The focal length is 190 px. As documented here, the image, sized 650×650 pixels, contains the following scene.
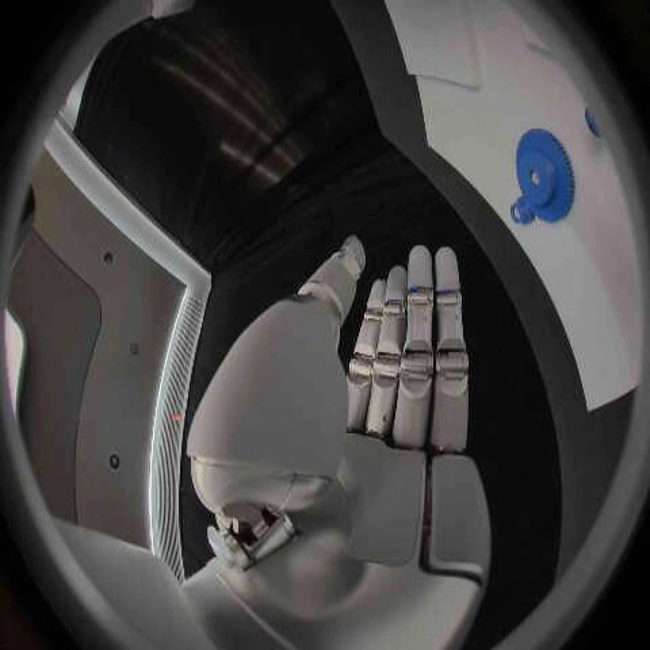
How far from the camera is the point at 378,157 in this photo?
93.4cm

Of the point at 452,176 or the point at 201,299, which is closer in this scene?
the point at 452,176

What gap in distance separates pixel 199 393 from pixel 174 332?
477mm

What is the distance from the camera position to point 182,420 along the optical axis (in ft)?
3.54

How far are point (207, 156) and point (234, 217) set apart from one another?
0.46 metres

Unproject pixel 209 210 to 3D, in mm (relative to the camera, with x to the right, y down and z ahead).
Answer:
(-916, -708, 1116)

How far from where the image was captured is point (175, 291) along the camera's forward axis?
122.0cm

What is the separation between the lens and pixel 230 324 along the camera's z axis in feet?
3.82

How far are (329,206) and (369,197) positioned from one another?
9.64 inches

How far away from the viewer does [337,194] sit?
991mm

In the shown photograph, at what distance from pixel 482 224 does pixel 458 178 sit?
73 millimetres

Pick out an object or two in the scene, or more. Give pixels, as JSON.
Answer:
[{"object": "board", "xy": [475, 81]}]

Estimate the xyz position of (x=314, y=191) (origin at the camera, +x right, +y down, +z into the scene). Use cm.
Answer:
(-9.2, -72.8, 110.6)

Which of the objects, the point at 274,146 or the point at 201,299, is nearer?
the point at 274,146

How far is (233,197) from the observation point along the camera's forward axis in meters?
1.09

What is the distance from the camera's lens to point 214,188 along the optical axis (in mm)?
1000

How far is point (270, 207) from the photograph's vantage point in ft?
4.01

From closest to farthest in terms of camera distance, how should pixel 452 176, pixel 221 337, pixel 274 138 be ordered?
pixel 452 176 → pixel 274 138 → pixel 221 337
